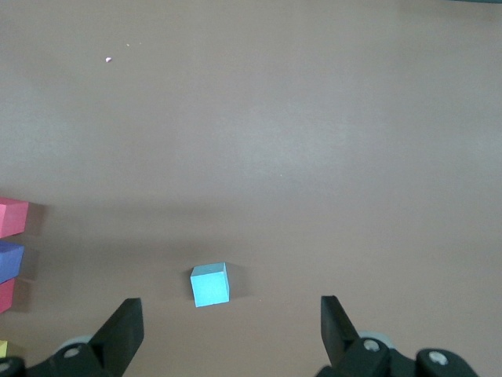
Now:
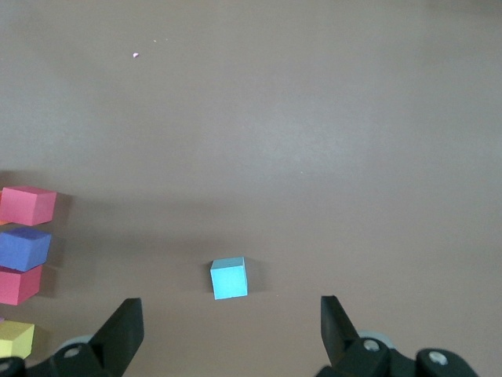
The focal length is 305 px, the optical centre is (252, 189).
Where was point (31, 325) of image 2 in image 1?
[4, 342]
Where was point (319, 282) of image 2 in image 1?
[302, 285]
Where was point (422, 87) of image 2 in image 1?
[398, 87]
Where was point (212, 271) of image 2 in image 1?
[193, 278]
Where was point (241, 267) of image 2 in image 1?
[223, 273]
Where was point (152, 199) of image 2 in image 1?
[129, 207]
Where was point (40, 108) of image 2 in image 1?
[8, 116]
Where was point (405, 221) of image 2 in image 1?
[386, 221]
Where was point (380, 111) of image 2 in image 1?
[357, 112]
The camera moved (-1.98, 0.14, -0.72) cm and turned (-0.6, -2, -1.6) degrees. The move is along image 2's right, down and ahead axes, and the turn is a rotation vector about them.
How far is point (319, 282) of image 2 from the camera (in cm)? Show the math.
Match in image 1: (302, 285)
Lens distortion: small
Corrected for the turn = (302, 285) rotated by (0.6, 2, 1.6) degrees = (310, 284)
Shift in x = 310 - 319 = -9 px, too small to triangulate
Estimated depth ≈ 62.4 cm
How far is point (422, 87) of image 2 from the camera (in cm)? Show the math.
Match in image 1: (398, 87)
Lens distortion: small
Corrected for the turn = (398, 87) rotated by (0.6, 2, 1.6) degrees = (415, 86)
Shift in x = 415 - 422 = -7 px, too small to triangulate
Estimated depth ≈ 59.7 cm
